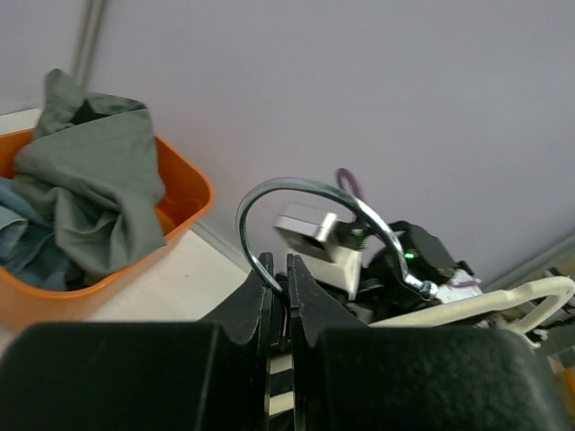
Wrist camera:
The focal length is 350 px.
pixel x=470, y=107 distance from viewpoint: 604 mm
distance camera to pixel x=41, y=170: 507 mm
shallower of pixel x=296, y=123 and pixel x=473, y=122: Pixel x=473, y=122
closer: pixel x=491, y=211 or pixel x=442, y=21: Pixel x=442, y=21
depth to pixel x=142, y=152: 630 mm
